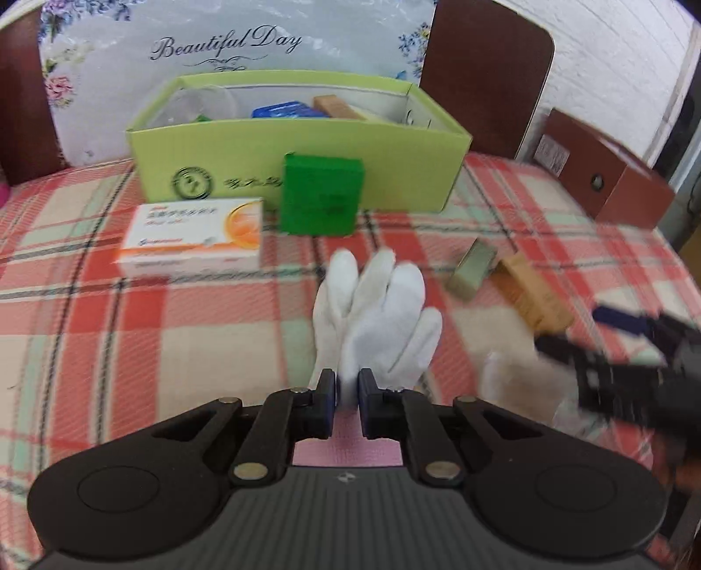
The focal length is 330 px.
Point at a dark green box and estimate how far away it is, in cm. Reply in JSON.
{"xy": [321, 195], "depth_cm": 23.4}
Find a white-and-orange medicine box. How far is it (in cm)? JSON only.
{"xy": [195, 235], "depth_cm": 21.6}
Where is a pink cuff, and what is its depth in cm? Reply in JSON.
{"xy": [348, 447], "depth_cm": 16.4}
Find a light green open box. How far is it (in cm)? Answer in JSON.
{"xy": [248, 150], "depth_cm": 21.7}
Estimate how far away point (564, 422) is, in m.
0.19
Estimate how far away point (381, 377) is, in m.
0.16
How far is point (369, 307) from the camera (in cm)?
16.5
